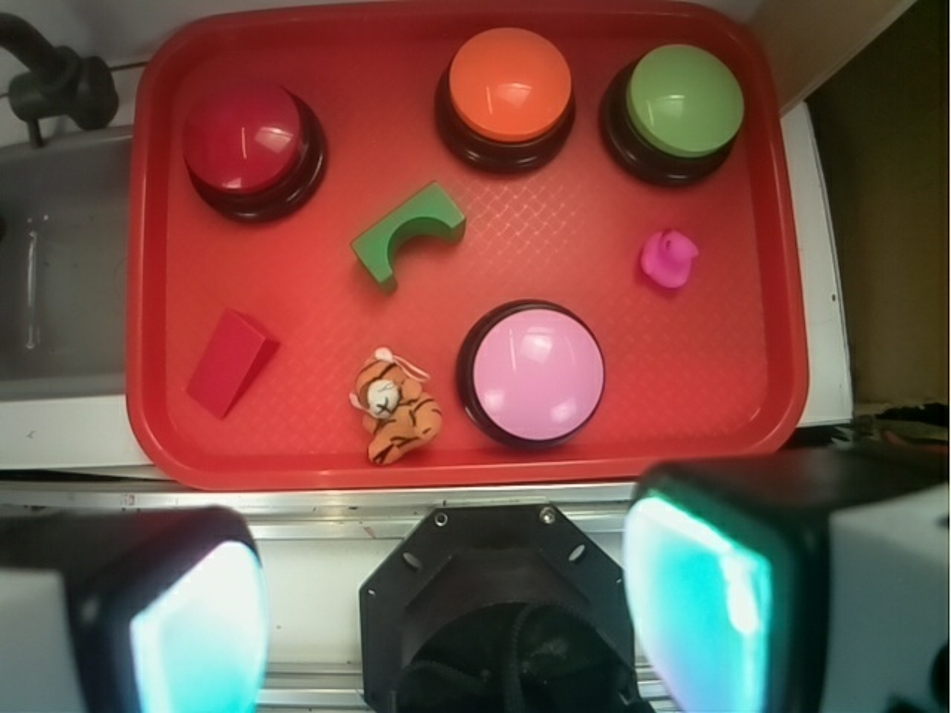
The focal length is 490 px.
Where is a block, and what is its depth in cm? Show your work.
Position in the image: (404, 235)
Edge pixels: (364, 268), (455, 203)
Size in the image = √((455 - 364)² + (268 - 203)²) = 112 px
Real size ≈ 6.2 cm
Depth = focal length × real size / size in the image = 490 × 6.2 / 112 = 27.1 cm
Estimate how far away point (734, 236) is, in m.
0.30
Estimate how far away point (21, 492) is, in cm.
28.6
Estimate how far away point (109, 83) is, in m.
0.29
